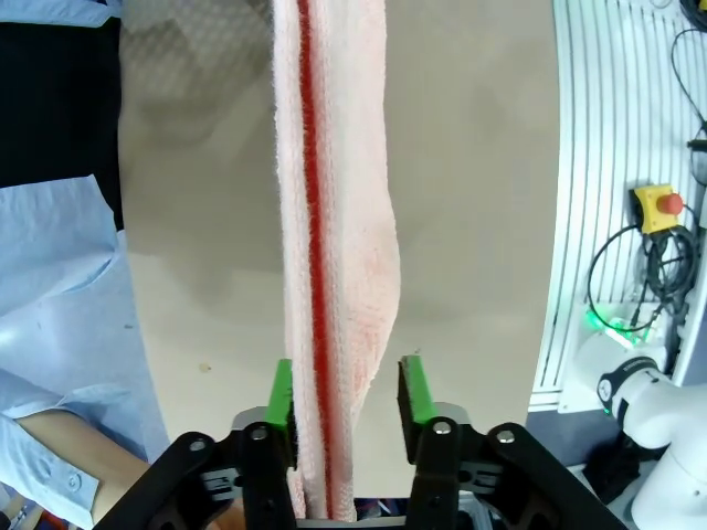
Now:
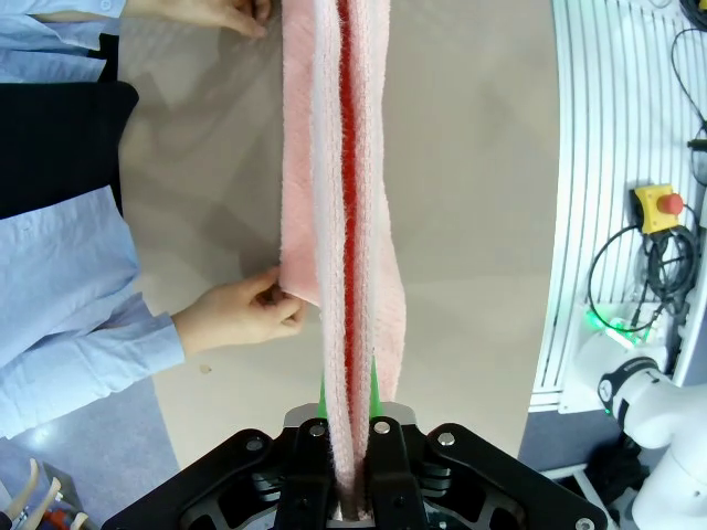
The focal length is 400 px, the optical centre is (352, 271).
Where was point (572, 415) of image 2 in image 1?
[571, 415]
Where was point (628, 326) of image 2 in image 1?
[627, 326]
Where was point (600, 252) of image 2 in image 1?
[600, 251]
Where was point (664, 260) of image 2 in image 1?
[664, 260]
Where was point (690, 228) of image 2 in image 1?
[690, 228]
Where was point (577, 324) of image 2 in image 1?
[576, 323]
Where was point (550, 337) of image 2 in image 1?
[550, 336]
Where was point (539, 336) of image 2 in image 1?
[539, 335]
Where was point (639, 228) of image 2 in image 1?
[638, 227]
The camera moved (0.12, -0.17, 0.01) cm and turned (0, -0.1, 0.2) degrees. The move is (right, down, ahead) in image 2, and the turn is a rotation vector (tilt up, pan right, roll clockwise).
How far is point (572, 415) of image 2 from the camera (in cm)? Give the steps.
Same point in image 1: (571, 415)
Lens distortion: too large to triangulate
Estimated depth ≈ 169.3 cm
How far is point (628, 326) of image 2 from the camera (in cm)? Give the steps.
Same point in image 1: (627, 326)
Lens distortion: too large to triangulate
Estimated depth ≈ 64.2 cm
